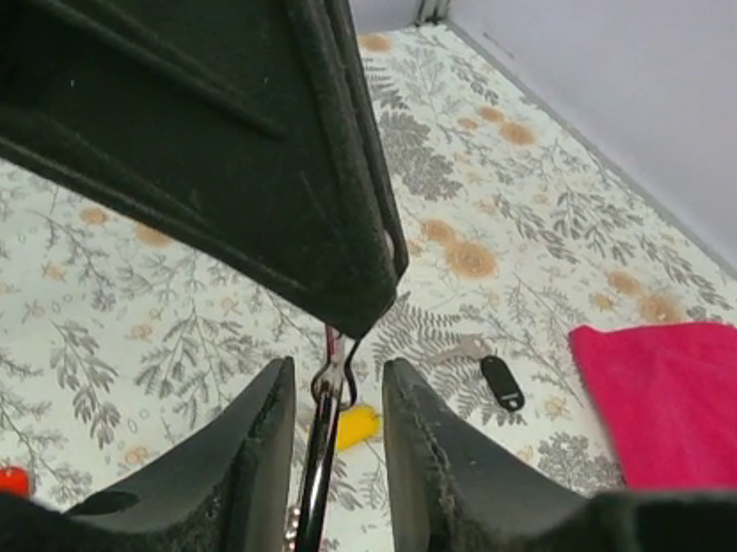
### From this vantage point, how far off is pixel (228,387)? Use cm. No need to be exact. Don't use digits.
forty-seven centimetres

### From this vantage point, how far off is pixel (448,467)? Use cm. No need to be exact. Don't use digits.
nine centimetres

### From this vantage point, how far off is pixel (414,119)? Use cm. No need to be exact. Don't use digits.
seventy-five centimetres

